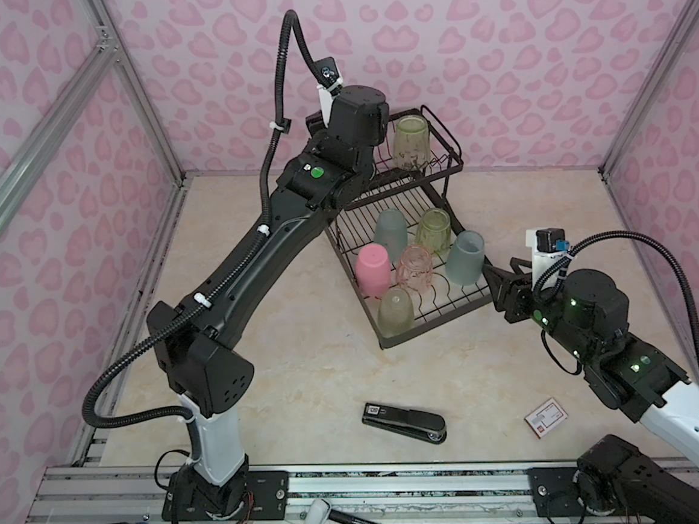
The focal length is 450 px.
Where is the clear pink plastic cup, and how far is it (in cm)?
(413, 264), 97.0 cm
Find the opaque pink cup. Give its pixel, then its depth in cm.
(372, 262), 89.5 cm
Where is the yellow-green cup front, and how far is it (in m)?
(396, 306), 0.853 m
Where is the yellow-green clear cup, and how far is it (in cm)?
(432, 230), 96.8 cm
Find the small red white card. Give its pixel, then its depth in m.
(549, 415), 0.822 m
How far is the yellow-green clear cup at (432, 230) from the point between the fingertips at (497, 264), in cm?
23.5
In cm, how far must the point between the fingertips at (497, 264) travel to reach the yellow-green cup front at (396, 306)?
21.3
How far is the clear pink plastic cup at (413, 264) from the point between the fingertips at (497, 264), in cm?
25.1
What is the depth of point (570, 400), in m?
0.848
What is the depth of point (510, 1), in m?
0.924
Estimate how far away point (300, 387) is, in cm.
86.7
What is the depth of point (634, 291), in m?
1.000
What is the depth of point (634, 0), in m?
0.918
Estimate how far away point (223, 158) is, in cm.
122.6
